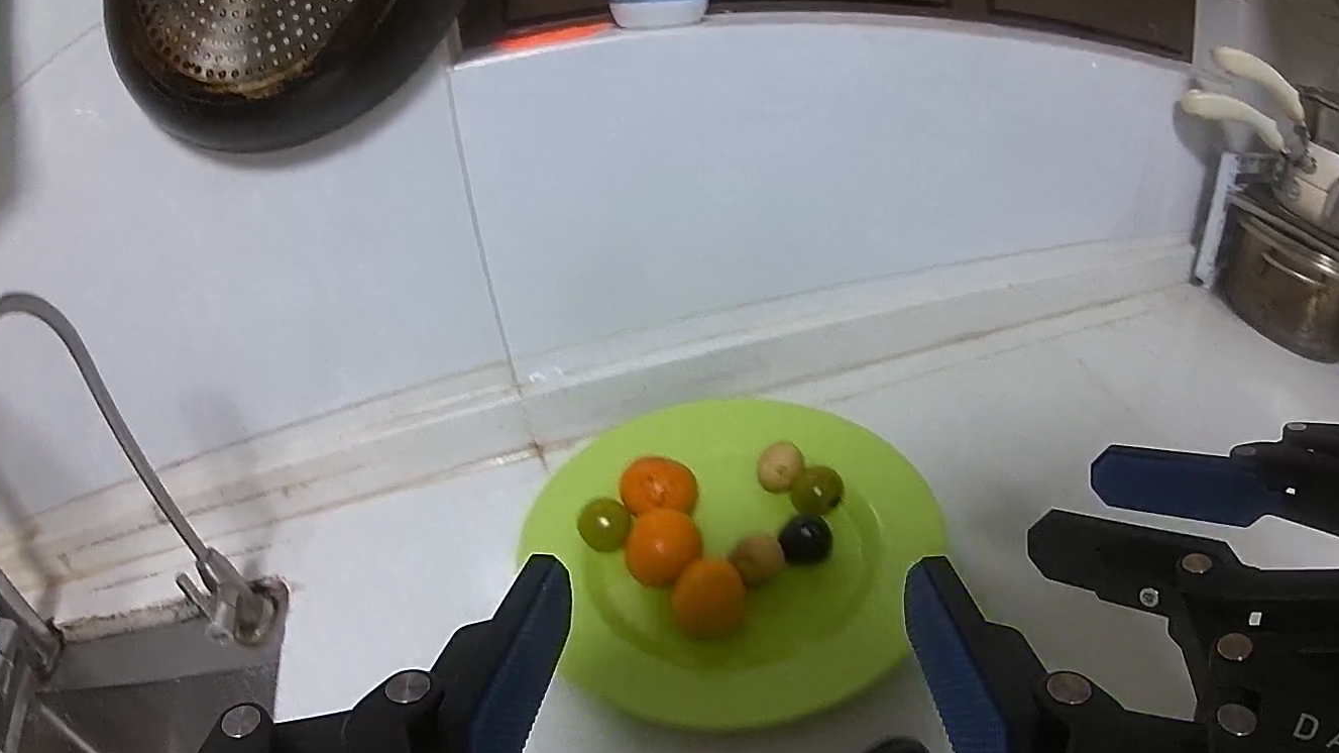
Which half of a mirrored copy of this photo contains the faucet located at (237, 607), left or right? Right
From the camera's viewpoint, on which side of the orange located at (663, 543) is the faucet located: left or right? Left
